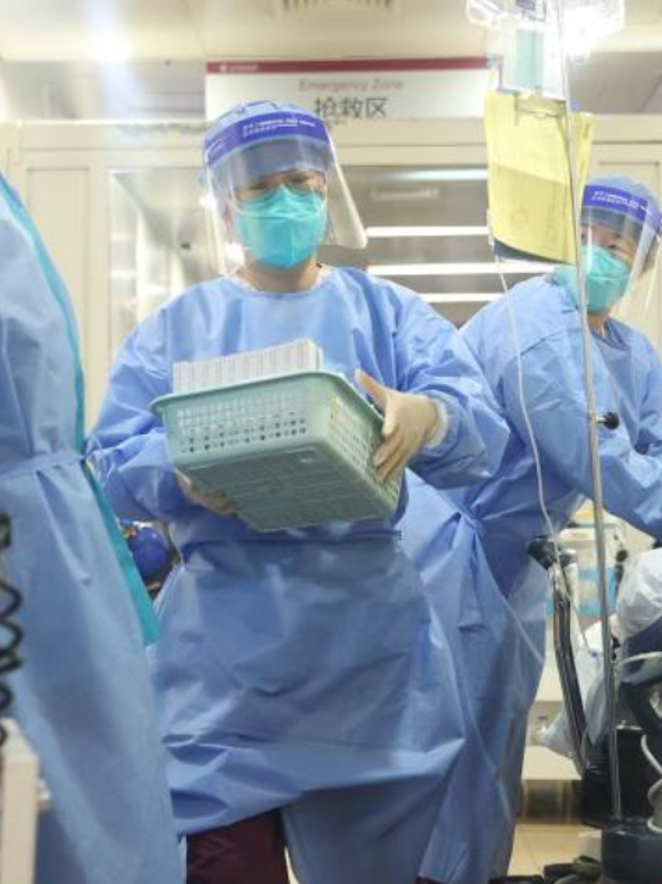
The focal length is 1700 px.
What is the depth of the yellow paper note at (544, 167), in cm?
291.6
